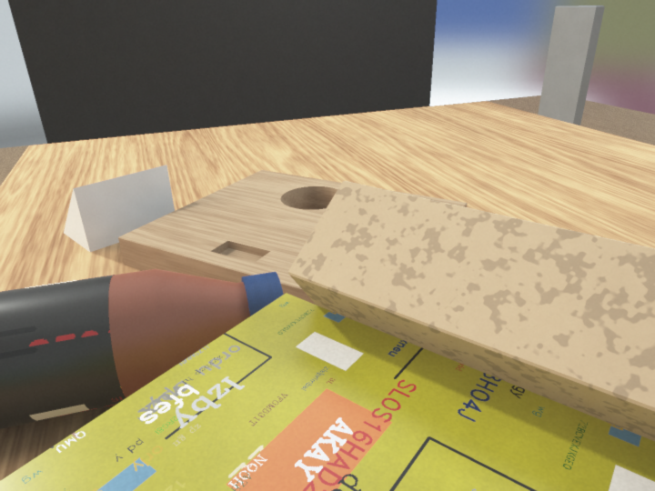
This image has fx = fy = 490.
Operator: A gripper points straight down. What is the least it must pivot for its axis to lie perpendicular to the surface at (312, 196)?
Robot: approximately 90°
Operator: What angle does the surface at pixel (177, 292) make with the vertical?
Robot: approximately 63°
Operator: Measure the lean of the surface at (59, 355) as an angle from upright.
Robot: approximately 28°
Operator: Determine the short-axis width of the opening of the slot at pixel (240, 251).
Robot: approximately 1.4 cm
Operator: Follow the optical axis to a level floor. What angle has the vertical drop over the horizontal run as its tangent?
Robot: approximately 26°
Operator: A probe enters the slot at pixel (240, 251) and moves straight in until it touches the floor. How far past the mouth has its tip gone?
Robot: approximately 0.4 cm
